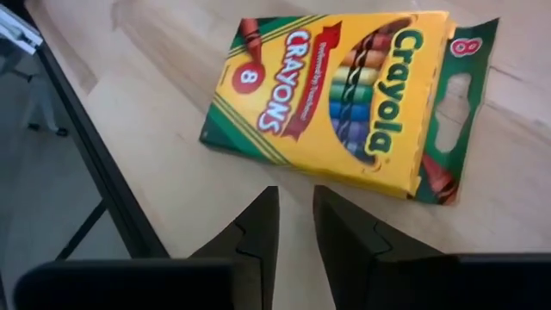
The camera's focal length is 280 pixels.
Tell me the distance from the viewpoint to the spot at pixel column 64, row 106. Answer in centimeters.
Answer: approx. 22.9 cm
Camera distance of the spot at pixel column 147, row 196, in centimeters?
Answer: approx. 16.0 cm
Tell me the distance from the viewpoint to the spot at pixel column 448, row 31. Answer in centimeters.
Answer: approx. 10.9 cm
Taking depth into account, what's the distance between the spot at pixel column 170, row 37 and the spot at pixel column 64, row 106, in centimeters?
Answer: approx. 11.5 cm
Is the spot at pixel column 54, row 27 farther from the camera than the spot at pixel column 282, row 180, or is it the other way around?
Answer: the spot at pixel column 54, row 27
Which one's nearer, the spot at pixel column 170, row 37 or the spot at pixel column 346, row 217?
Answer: the spot at pixel column 346, row 217
